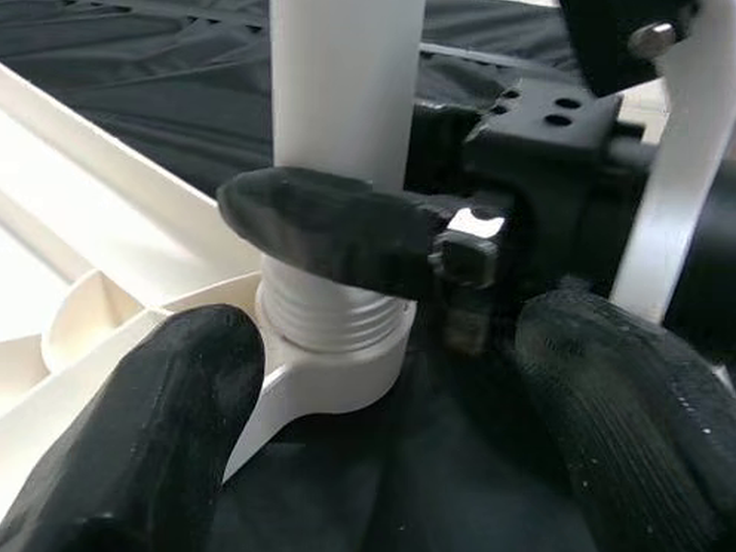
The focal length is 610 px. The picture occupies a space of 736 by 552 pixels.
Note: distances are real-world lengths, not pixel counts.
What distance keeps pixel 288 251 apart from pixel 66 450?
0.085m

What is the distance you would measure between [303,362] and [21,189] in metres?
0.169

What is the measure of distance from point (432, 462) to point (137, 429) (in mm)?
146

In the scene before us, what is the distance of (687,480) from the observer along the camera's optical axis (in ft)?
0.192

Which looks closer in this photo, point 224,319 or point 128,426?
point 128,426

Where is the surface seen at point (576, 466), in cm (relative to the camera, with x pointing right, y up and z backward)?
(2.8, -2.6, -8.0)

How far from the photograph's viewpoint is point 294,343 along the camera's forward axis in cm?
18.1

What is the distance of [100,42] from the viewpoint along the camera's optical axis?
14.36 inches

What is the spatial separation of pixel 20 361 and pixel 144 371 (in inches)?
5.88

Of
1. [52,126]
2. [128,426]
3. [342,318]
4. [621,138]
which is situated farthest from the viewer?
[52,126]

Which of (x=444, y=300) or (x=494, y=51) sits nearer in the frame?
(x=444, y=300)

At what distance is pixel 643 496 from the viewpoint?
0.064 meters

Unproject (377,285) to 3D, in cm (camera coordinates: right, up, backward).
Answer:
(0.3, -0.2, -13.4)

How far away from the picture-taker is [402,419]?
0.665 feet

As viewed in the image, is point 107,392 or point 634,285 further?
point 634,285

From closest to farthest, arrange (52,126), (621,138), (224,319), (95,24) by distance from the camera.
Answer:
(224,319) → (621,138) → (52,126) → (95,24)

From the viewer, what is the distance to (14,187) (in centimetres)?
25.5

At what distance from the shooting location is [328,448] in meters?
0.193

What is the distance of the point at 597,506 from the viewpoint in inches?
2.88

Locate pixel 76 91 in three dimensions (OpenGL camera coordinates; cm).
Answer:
(-16.5, 10.5, -32.7)

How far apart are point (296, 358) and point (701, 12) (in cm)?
13.1

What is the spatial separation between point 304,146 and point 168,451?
3.78 inches

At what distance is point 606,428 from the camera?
72 mm
